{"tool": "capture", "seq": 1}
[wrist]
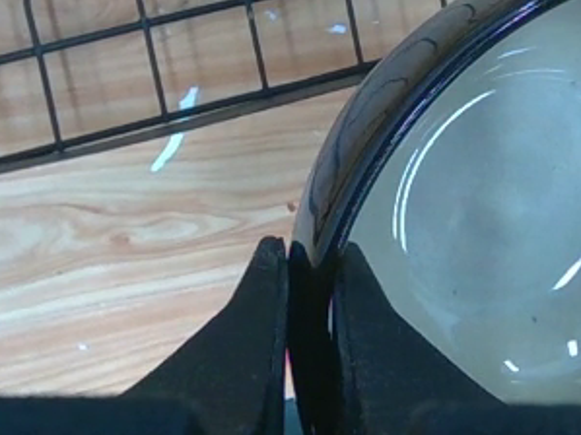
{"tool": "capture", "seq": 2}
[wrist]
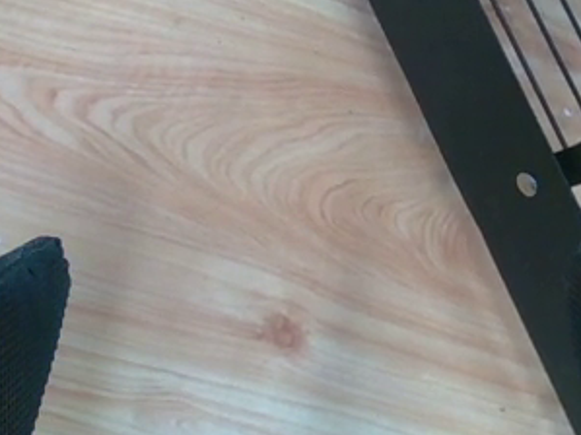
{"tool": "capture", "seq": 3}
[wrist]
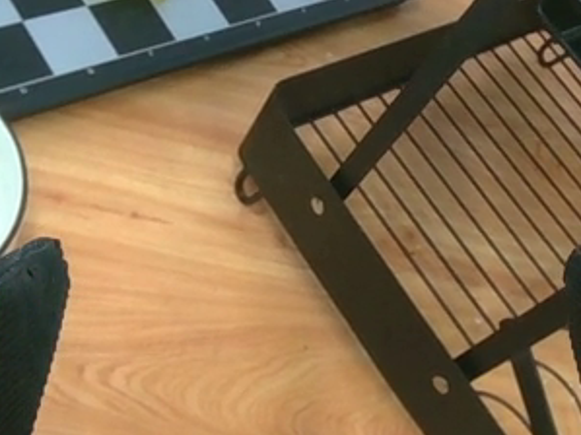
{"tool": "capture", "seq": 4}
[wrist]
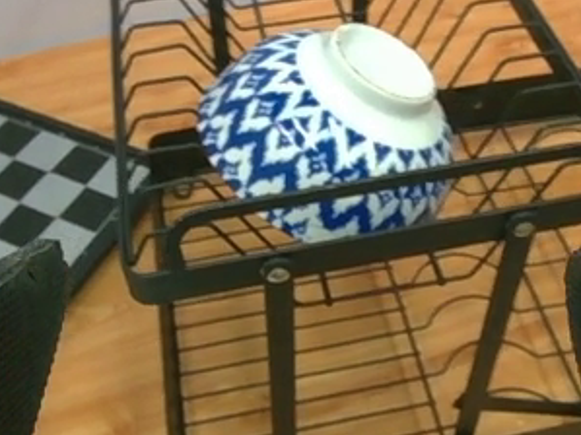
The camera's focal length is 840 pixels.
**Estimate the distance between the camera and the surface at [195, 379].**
Approx. 562 mm

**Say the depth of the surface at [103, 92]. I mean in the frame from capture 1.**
Approx. 300 mm

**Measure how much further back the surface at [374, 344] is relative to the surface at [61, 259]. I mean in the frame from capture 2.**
Approx. 145 mm

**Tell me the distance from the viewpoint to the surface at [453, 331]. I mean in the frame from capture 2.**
Approx. 308 mm

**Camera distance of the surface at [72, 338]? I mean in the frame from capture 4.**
Approx. 587 mm

